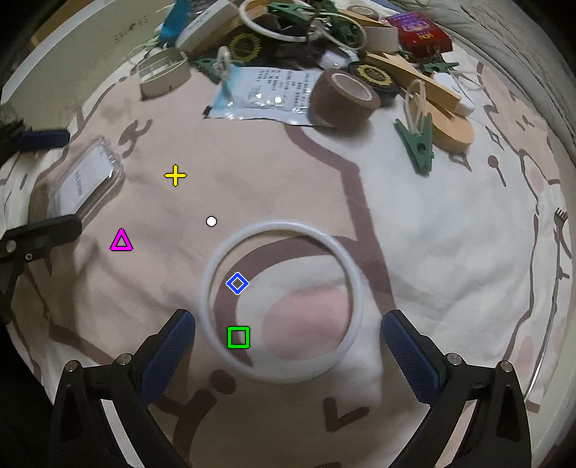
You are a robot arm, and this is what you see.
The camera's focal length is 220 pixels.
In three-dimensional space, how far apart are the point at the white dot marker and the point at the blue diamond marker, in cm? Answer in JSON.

{"answer_cm": 3.7}

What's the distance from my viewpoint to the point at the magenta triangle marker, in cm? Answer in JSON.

{"answer_cm": 10.3}

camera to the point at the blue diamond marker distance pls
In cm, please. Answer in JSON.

{"answer_cm": 10.9}

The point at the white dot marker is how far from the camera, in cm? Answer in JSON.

{"answer_cm": 11.6}

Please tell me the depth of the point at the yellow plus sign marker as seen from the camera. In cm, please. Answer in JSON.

{"answer_cm": 12.0}

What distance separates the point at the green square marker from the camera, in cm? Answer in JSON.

{"answer_cm": 10.2}

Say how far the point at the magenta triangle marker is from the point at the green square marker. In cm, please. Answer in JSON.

{"answer_cm": 8.8}

